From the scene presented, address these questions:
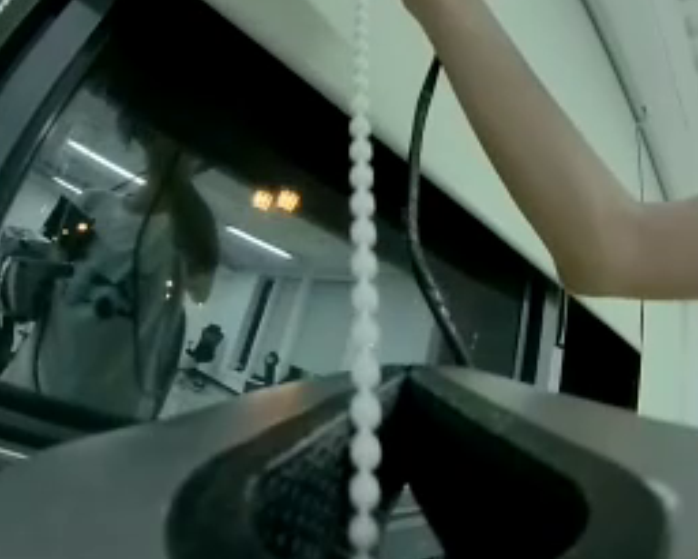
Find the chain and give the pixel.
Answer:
(361, 271)

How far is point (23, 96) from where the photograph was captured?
217mm

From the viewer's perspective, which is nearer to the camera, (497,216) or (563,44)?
(497,216)

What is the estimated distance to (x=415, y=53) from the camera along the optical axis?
432 millimetres

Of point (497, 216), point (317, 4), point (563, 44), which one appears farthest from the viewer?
point (563, 44)

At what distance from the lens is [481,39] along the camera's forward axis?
0.24 m

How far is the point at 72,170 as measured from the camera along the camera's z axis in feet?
0.86

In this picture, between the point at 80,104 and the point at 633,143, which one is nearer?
the point at 80,104

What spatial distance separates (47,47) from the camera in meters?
0.22

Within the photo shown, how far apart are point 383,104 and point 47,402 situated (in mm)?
392

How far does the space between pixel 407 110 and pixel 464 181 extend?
13.1 centimetres

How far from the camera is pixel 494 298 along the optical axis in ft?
2.15

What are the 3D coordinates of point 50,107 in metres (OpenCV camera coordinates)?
(-0.206, -0.103, 0.234)

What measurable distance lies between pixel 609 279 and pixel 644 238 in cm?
4.2

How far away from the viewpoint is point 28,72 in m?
0.22

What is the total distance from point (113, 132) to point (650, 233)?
1.354 ft

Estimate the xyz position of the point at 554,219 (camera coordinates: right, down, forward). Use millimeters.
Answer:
(151, -39, 277)

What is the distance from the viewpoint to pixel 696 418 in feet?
6.64
